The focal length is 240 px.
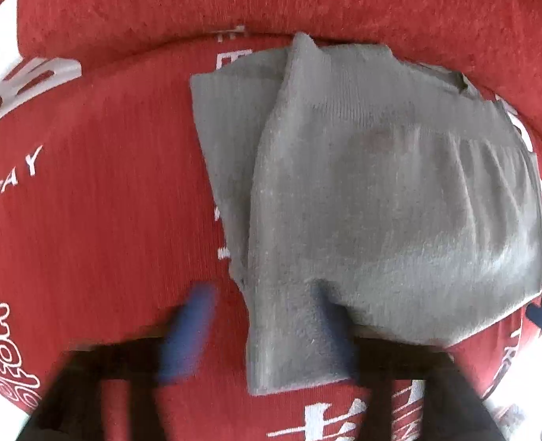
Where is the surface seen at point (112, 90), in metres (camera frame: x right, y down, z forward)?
(-0.133, -0.111, 0.153)

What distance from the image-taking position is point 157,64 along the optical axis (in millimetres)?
158

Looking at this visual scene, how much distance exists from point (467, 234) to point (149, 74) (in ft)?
0.980

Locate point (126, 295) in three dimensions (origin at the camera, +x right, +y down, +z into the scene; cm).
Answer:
(-10.2, 5.4, 14.5)

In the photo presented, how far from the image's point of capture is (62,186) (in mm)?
142

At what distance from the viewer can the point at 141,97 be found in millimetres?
155

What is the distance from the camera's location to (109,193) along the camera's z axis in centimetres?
14.8

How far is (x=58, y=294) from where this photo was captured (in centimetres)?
13.5

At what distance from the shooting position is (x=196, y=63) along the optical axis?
0.532 feet

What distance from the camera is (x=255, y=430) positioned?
0.141 meters

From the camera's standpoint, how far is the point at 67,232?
5.55 inches

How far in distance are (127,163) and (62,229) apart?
0.079 meters

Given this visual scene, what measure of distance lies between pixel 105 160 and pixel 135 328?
4.98 inches

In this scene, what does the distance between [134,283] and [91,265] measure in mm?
39

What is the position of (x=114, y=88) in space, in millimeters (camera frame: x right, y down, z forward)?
(-131, -113, 153)

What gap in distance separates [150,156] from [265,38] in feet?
0.466

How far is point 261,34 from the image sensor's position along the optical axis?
171 millimetres

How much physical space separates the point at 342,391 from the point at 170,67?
295 millimetres
